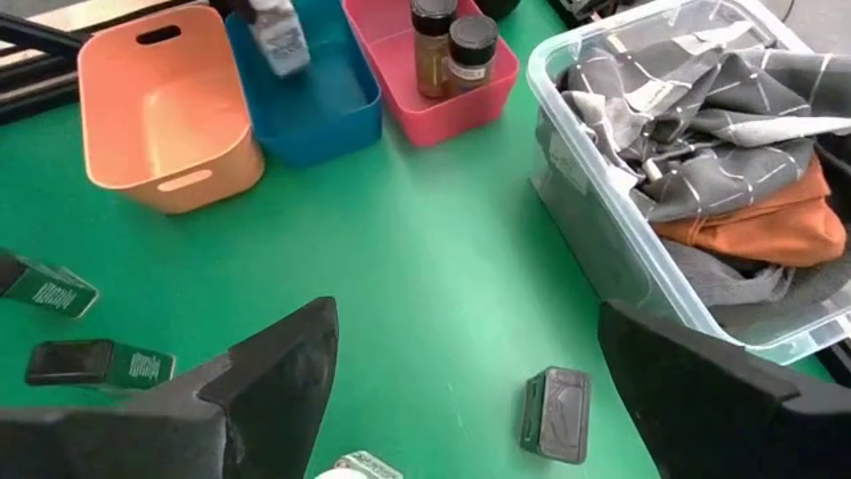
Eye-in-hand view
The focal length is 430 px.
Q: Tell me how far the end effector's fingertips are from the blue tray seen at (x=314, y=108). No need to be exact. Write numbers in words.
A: four hundred forty-four millimetres
